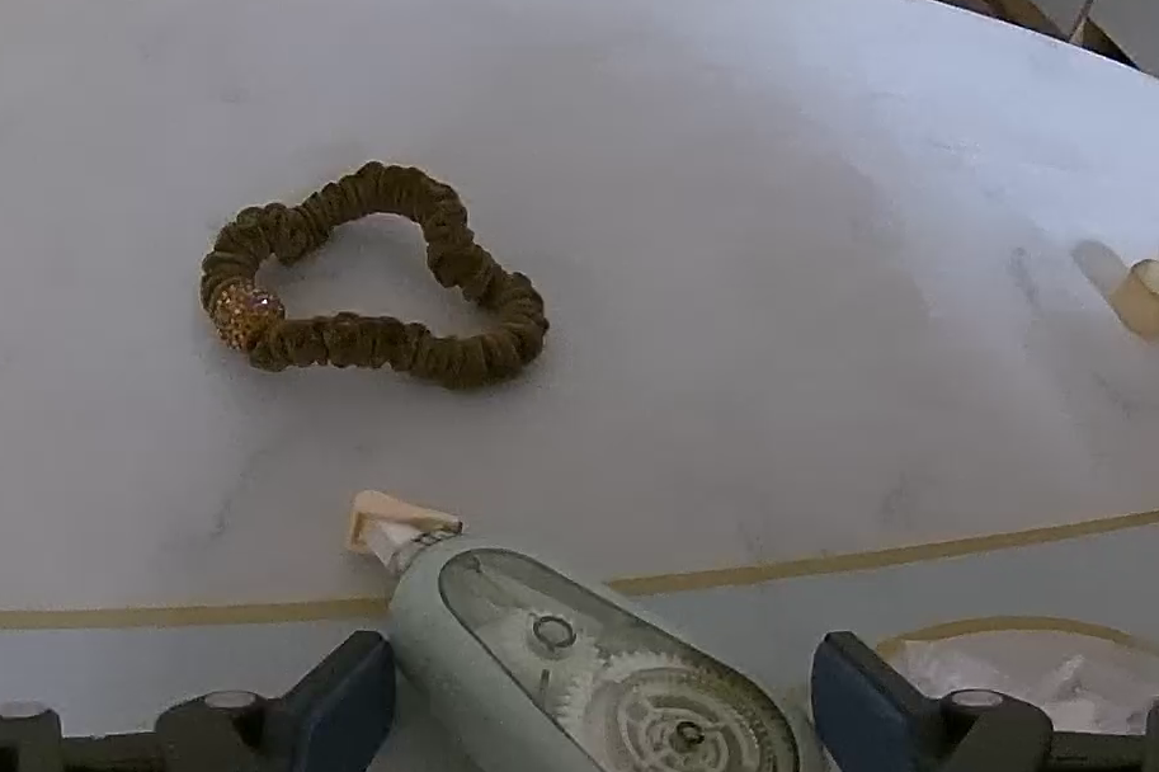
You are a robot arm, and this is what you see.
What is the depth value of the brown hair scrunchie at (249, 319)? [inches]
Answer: 7.7 inches
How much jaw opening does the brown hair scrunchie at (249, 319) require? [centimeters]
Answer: 7.7 centimeters
